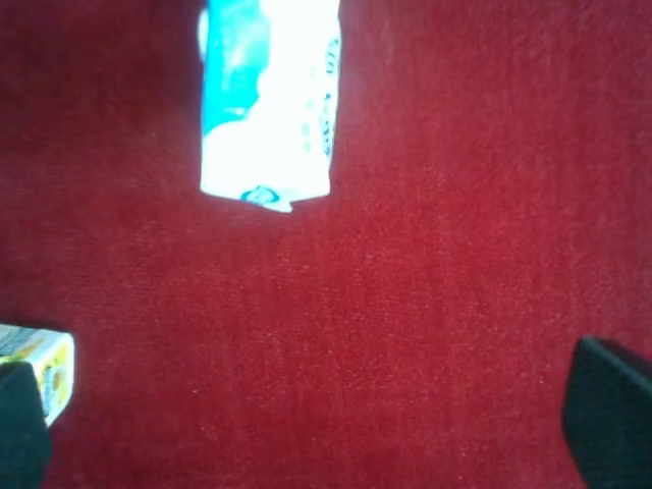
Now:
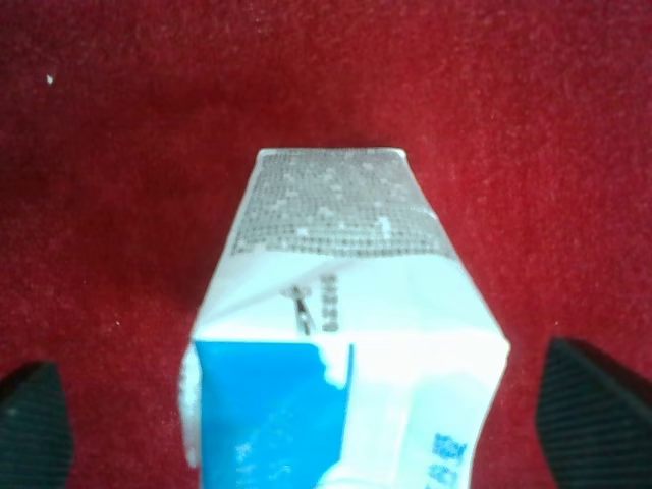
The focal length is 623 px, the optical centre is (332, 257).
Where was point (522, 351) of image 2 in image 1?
[416, 173]
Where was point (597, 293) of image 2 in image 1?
[464, 132]
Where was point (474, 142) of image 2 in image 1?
[382, 20]
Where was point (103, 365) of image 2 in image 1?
[137, 165]
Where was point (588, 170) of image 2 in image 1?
[454, 44]
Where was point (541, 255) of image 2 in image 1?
[427, 102]
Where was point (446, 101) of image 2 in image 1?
out of view
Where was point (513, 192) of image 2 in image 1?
[408, 56]
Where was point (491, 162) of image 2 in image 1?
[393, 34]
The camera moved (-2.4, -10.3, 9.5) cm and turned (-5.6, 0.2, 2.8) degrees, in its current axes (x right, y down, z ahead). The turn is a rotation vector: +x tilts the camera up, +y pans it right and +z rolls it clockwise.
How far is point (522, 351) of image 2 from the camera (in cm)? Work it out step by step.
Match in image 1: (416, 173)
Lens distortion: small
Corrected for the turn = (416, 173) rotated by (5.6, -0.2, -2.8) degrees = (410, 106)
Parallax in y = 106 - 351 = -245 px
Pixels from centre = 106 - 257 = -151 px
Depth = (focal length × move down - pixels from centre × move ahead) / parallax = (623 × (-10.3) - (-151) × 9.5) / (-245) = (-6416.9 - (-1434.5)) / (-245) = -4982.4 / (-245) = 20.3 cm
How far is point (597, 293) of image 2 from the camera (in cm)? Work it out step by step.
Match in image 1: (464, 132)
Lens distortion: small
Corrected for the turn = (464, 132) rotated by (5.6, -0.2, -2.8) degrees = (457, 61)
Parallax in y = 61 - 293 = -232 px
Pixels from centre = 61 - 257 = -196 px
Depth = (focal length × move down - pixels from centre × move ahead) / parallax = (623 × (-10.3) - (-196) × 9.5) / (-232) = (-6416.9 - (-1862)) / (-232) = -4554.9 / (-232) = 19.6 cm
